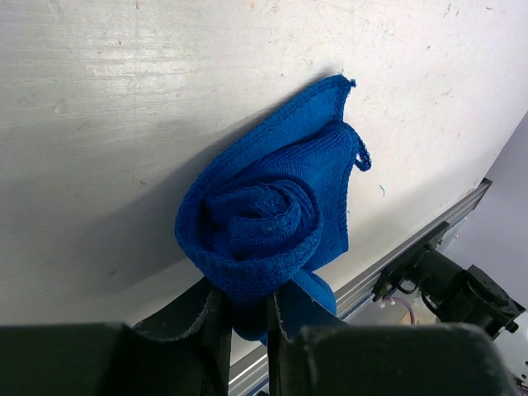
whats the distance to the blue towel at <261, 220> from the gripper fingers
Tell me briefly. Around 0.045 meters, I'd say.
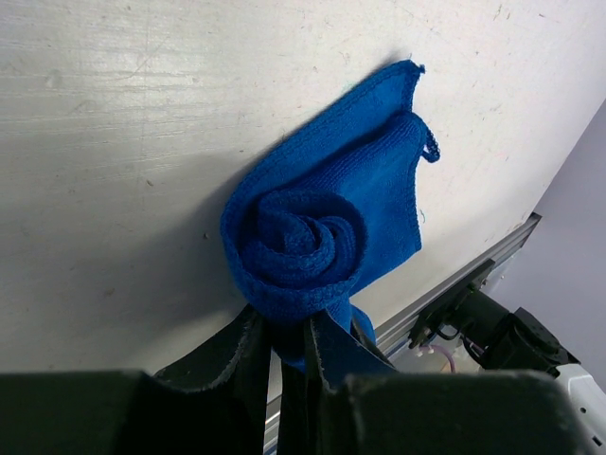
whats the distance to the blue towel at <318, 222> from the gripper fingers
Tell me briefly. Around 0.033 meters, I'd say.
